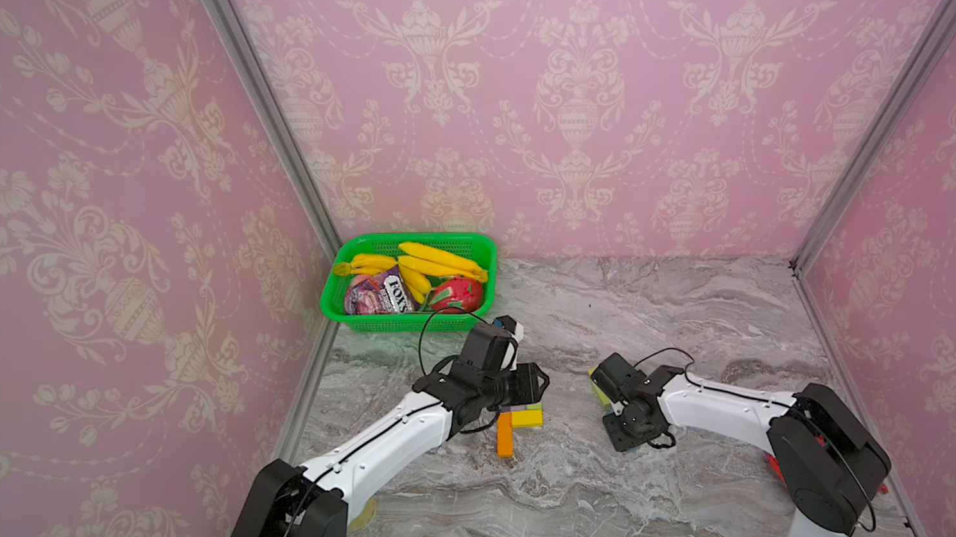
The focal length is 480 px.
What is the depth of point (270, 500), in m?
0.437
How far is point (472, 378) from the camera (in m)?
0.662
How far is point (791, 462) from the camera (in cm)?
48.6
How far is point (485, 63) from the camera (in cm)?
87.1
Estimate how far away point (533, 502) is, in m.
0.860
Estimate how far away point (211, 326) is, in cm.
79.1
